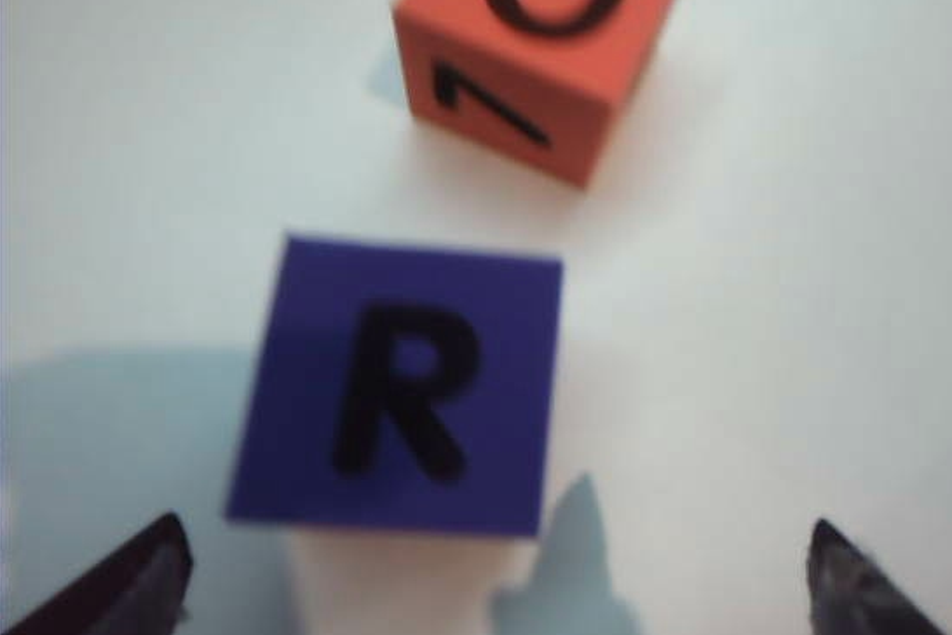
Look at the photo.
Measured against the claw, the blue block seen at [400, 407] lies left.
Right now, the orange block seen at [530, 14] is 11 cm from the gripper tips.
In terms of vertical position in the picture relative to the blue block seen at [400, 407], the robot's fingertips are further down.
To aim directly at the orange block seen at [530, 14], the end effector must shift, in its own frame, up.
